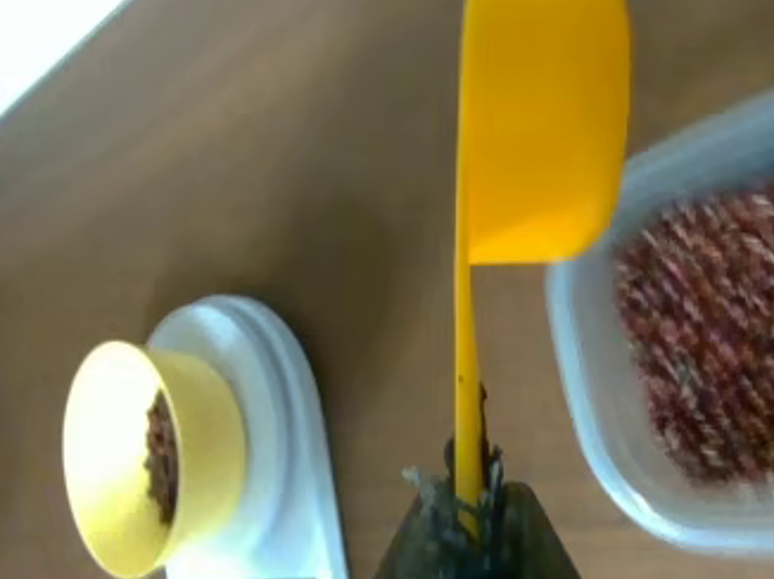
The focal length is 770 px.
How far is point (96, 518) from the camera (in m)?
0.422
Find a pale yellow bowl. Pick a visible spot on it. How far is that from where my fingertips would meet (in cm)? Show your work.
Where the fingertips would meet: pixel (487, 519), depth: about 9.5 cm
Pale yellow bowl: pixel (214, 485), depth: about 37.7 cm
Ahead = object depth - fingertip depth = 37.7 - 9.5 = 28.2 cm
Right of the fingertips: about -13.4 cm
Down from the fingertips: about 8.7 cm
Total distance = sqrt(ahead^2 + right^2 + down^2) = sqrt(28.2^2 + (-13.4)^2 + 8.7^2) = 32.4 cm
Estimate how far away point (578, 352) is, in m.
0.247
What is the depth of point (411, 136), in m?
0.394
